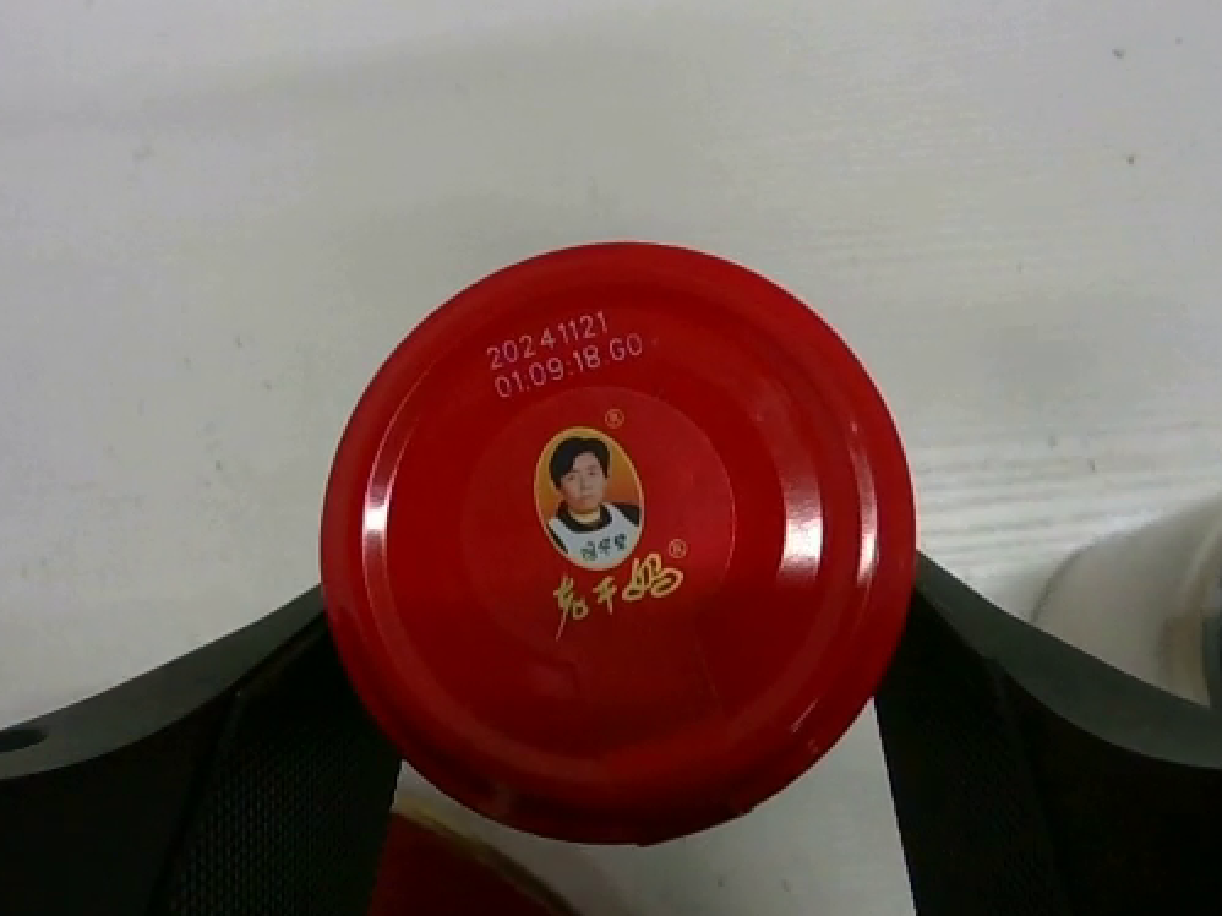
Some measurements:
check: width of the red-capped dark jar < 150 millimeters? Yes or no?

Yes.

Depth to the red-capped dark jar, please. Measure in millimetres. No need to be exact.

Approx. 102 millimeters.

